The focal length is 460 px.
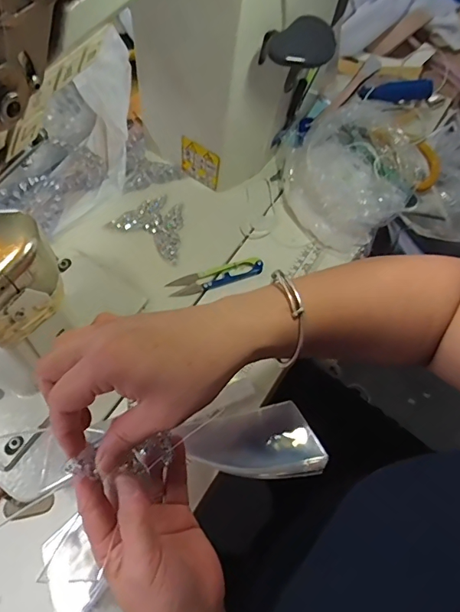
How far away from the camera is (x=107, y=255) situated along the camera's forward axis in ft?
1.625

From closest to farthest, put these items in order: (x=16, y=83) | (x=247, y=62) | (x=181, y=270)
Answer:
(x=16, y=83) < (x=247, y=62) < (x=181, y=270)

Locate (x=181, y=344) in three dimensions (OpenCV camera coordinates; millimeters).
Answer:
(-26, 21, 256)

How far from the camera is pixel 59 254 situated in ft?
1.594

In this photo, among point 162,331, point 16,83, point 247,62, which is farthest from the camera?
point 247,62

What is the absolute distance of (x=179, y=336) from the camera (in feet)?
0.848

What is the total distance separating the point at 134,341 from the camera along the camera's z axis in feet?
0.828

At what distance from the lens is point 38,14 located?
0.587ft

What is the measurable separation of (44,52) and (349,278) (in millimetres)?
224

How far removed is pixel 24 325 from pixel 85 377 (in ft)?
0.363

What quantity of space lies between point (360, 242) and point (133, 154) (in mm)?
278

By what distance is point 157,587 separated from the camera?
0.280 m

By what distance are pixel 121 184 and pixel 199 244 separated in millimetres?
112

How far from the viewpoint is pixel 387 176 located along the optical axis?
53.1 centimetres

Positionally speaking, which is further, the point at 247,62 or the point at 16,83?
the point at 247,62

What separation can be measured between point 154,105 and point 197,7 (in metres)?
0.110

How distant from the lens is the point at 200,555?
0.325 metres

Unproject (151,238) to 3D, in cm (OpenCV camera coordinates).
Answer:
(-8.5, -7.4, 50.7)

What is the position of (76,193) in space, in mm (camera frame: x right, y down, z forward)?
(-170, -125, 516)

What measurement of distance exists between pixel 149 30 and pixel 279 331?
1.034ft

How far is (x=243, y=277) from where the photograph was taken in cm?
49.5

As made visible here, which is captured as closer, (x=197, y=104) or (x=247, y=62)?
(x=247, y=62)

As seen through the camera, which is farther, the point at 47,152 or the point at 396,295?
the point at 47,152
